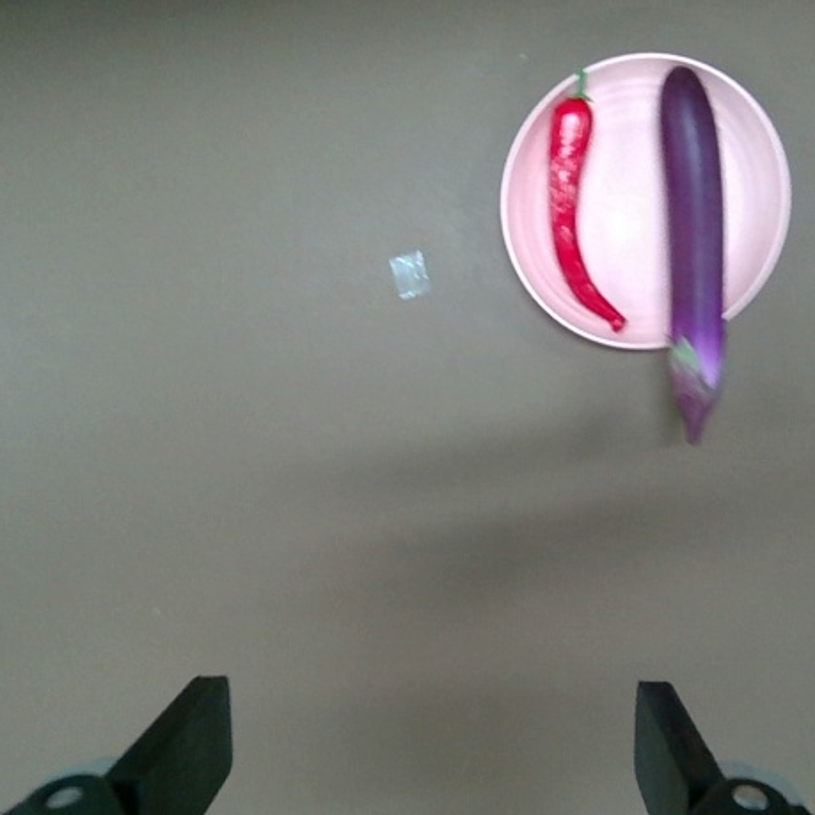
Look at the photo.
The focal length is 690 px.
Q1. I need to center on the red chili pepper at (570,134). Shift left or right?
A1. right

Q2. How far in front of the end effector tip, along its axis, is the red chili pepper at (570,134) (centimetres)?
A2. 32.2

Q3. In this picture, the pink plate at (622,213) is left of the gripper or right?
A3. right

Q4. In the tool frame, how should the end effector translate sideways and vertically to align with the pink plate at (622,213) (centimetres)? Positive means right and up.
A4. 11.2, 19.1

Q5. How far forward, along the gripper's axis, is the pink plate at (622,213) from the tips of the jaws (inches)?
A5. 13.7

